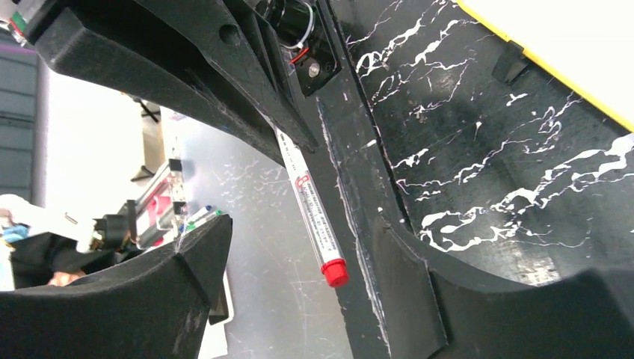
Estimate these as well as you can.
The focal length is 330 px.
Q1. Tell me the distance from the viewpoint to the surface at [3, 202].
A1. About 79.8 centimeters.

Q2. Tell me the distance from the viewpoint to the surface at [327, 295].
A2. About 40.6 centimeters.

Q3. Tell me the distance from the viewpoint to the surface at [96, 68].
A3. About 11.5 centimeters.

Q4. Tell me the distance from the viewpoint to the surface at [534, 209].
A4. About 25.7 centimeters.

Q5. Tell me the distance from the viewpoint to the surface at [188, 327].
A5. About 9.8 centimeters.

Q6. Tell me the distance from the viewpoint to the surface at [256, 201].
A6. About 53.2 centimeters.

